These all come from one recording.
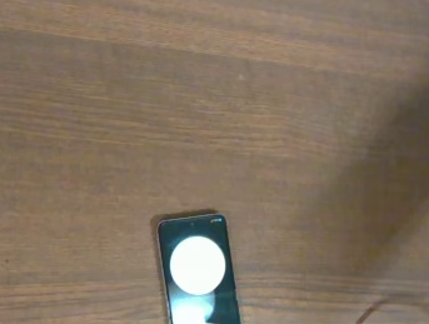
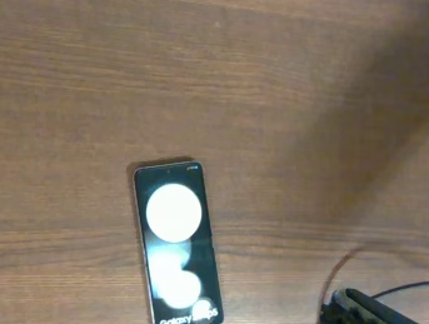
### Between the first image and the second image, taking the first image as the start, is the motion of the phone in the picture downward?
no

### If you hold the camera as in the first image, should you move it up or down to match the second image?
down

